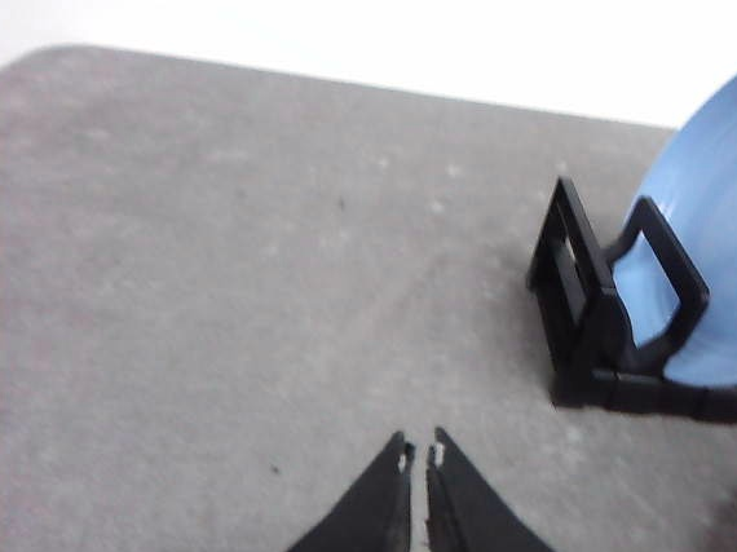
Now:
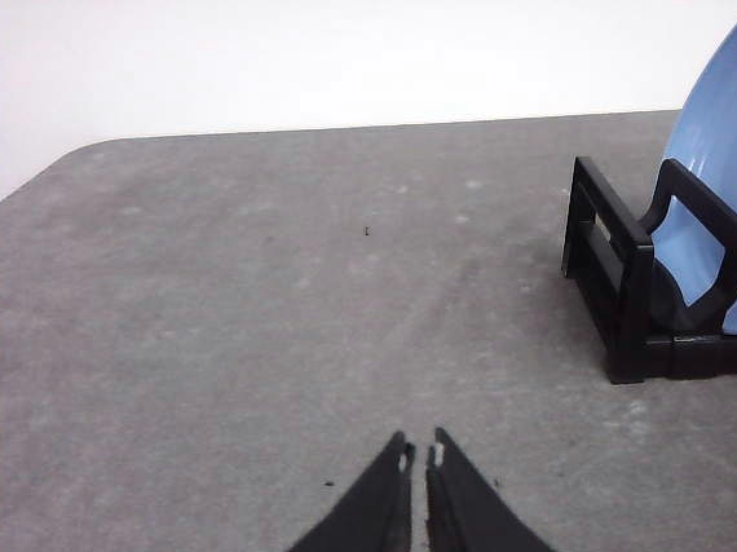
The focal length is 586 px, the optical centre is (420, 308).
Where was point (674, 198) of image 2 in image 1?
[641, 234]
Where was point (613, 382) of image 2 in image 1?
[555, 404]
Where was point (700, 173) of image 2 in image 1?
[669, 218]
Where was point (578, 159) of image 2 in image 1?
[561, 180]
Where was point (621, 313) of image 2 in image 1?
[575, 345]
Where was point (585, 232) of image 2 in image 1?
[554, 251]
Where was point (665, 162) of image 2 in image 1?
[640, 198]
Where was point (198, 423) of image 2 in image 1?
[150, 387]
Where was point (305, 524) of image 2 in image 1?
[248, 508]
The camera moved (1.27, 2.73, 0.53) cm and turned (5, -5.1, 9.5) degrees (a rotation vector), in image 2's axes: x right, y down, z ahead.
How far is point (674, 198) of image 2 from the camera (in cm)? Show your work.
In image 1: (641, 234)
Lens distortion: small
With the camera's turn undone = (641, 234) rotated by (-5, 5.1, -9.5) degrees = (688, 243)
Parallax in y = 243 − 198 = 45 px
Pixels from centre = 243 − 308 = -65 px
Depth = (focal length × move down − pixels from centre × move ahead) ÷ parallax = (586 × 2.73 − (-65) × 0.53) ÷ 45 = (1599.78 − (-34.45)) ÷ 45 = 1634.23 ÷ 45 = 36.3 cm
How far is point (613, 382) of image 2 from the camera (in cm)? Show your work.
In image 1: (555, 404)
Lens distortion: small
With the camera's turn undone = (555, 404) rotated by (-5, 5.1, -9.5) degrees = (633, 431)
Parallax in y = 431 − 382 = 49 px
Pixels from centre = 431 − 308 = 123 px
Depth = (focal length × move down − pixels from centre × move ahead) ÷ parallax = (586 × 2.73 − 123 × 0.53) ÷ 49 = (1599.78 − 65.19) ÷ 49 = 1534.59 ÷ 49 = 31.3 cm
